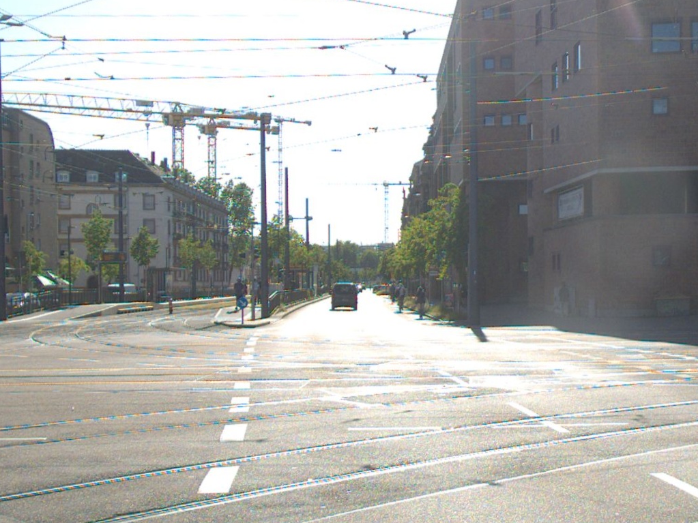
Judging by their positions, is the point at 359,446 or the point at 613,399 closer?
the point at 359,446

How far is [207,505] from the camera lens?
27.8 feet

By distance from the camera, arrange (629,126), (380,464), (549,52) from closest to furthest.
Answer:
(380,464), (629,126), (549,52)

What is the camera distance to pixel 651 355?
22.6 meters

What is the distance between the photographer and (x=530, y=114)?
6639 centimetres

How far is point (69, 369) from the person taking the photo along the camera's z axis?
2285 cm

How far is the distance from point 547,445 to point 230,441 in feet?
10.8

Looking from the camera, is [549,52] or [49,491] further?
[549,52]

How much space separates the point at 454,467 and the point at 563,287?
43.8 metres

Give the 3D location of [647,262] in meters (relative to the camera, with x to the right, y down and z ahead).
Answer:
(13.72, 0.02, 49.68)

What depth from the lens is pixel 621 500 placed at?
24.8 ft

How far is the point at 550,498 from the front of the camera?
25.7 feet

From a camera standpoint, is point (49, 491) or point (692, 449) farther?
point (692, 449)

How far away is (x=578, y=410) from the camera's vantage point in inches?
538

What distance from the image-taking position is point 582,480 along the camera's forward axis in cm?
859

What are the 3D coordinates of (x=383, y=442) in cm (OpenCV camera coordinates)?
(36, 177, 1125)

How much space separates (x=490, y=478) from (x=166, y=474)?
9.35 feet

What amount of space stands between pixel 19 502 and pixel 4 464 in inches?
70.7

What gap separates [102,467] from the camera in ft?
33.5

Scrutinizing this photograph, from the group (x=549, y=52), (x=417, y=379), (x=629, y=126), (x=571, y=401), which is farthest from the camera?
(x=549, y=52)

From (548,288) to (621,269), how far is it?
11620 mm

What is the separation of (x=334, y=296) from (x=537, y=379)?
57633 millimetres

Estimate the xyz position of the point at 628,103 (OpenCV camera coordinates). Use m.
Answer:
(12.84, -6.94, 49.99)
